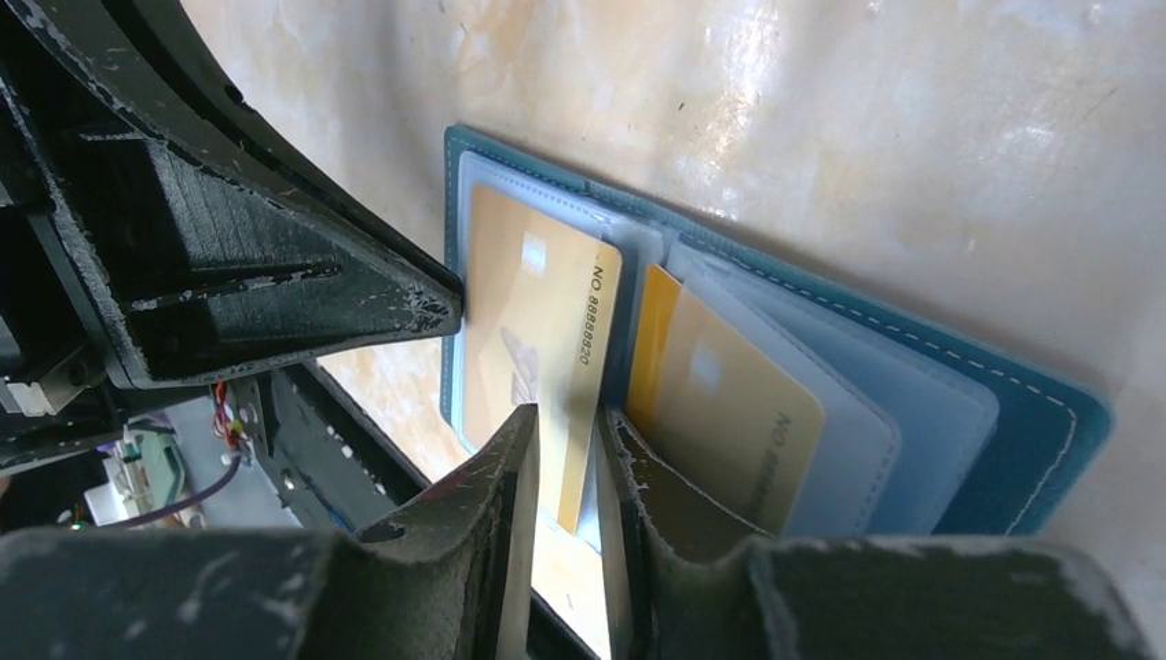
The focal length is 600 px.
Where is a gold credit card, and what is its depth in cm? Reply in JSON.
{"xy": [726, 415], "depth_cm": 11.8}
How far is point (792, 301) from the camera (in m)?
0.107
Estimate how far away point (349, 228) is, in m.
0.153
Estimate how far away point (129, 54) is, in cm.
12.3
